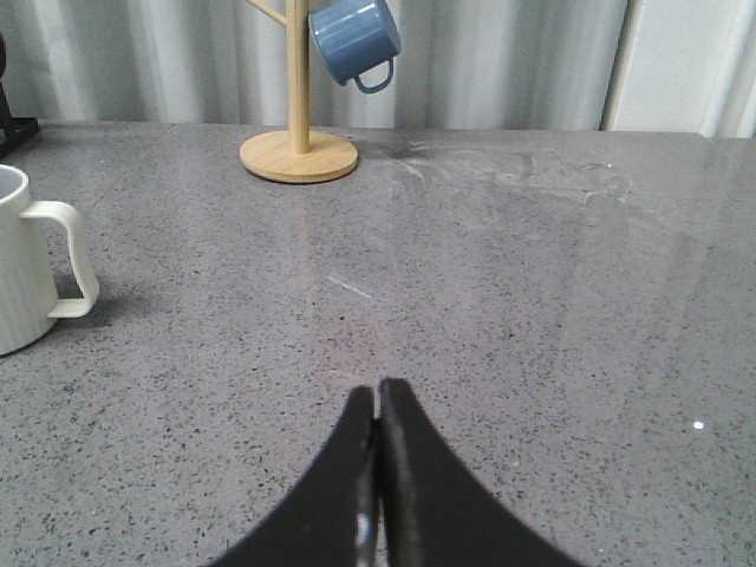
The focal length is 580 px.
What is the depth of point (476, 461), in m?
0.29
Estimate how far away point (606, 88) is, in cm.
74.1
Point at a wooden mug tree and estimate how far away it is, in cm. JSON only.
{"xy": [298, 154], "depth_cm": 61.8}
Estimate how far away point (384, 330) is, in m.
0.39
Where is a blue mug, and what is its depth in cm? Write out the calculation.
Position in the image: (356, 34)
Opposite edges: (325, 60), (395, 30)
Size in pixels = sqrt((395 - 325)^2 + (60 - 30)^2) = 76 px
Actual size ≈ 7.2 cm
Distance from the camera = focal length * actual size / size in pixels = 580 * 7.2 / 76 = 54.9 cm
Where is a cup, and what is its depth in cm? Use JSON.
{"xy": [32, 306], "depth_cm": 35.2}
